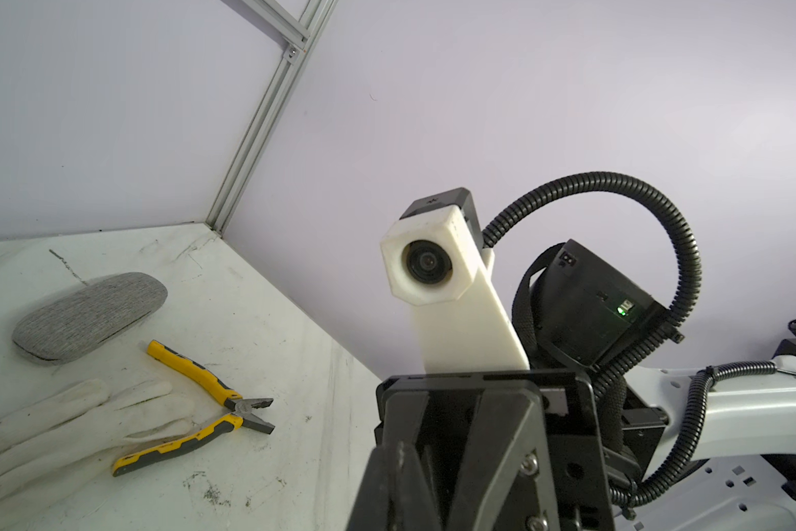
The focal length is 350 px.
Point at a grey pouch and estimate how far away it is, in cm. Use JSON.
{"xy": [71, 326], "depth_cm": 34.7}
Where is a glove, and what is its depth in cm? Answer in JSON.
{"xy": [23, 463], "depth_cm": 26.6}
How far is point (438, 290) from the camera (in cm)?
14.2
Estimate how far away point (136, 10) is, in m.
0.401
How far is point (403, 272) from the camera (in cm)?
14.4
